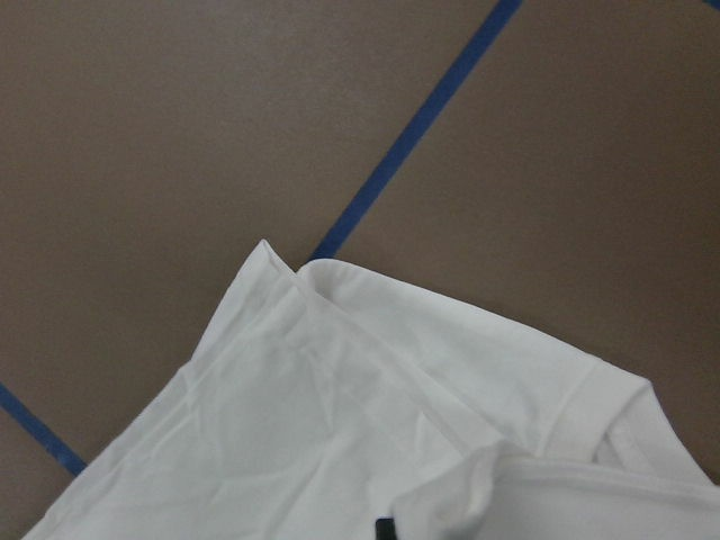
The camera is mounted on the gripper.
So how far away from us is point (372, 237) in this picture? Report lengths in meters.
Approx. 0.264 meters

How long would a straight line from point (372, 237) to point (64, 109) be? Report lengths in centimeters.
Approx. 20.0 centimeters

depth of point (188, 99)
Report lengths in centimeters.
Approx. 28.8 centimeters

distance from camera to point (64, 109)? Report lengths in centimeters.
Approx. 30.4 centimeters

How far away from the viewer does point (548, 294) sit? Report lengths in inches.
Approx. 9.7 inches

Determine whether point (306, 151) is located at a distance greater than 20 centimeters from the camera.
Yes

